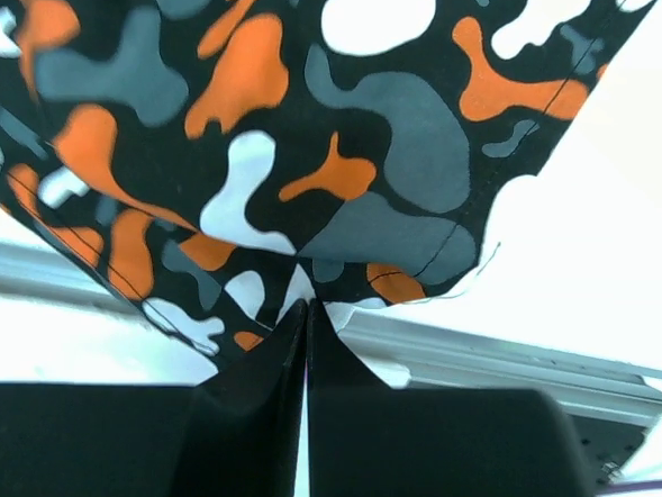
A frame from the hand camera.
Operator: Tell me how far into the scene the spot at (x=647, y=47) sits, measured from the camera. Report lengths in centimeters.
Robot: 20
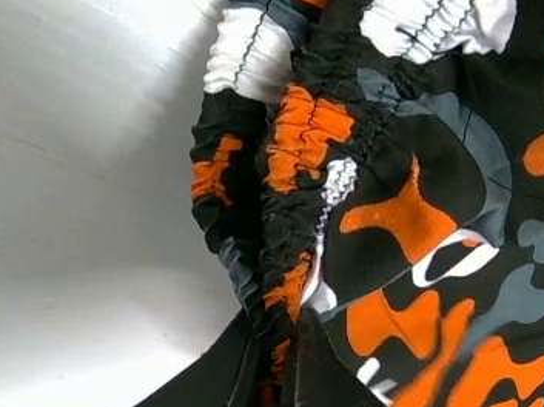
Operator: Tell me how far into the scene the spot at (x=42, y=45) sits, measured from the camera. Report lengths in centimeters.
Robot: 12
